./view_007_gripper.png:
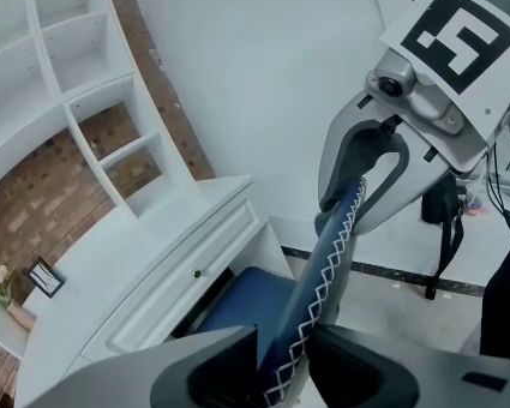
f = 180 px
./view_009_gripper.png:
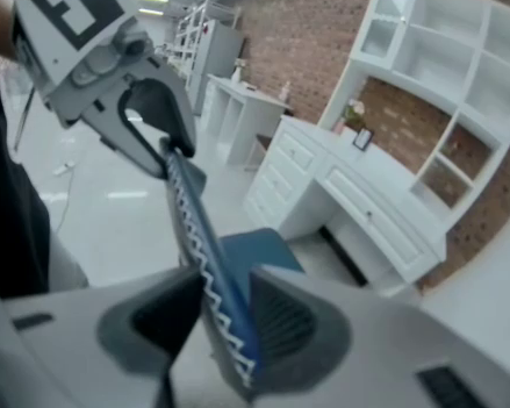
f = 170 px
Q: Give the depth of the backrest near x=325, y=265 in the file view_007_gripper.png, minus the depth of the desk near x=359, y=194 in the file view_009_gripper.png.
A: -574 mm
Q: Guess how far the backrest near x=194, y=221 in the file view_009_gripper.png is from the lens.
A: about 119 mm
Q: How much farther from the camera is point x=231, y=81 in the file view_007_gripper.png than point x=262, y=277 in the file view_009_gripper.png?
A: 653 mm
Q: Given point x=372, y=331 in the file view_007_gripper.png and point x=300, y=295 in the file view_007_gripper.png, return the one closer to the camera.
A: point x=300, y=295 in the file view_007_gripper.png
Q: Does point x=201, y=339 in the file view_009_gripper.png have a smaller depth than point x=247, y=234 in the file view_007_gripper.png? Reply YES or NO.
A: NO
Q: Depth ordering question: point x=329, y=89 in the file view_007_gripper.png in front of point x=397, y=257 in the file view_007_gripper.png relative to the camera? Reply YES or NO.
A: YES
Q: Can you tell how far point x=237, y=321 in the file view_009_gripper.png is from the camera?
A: about 99 mm
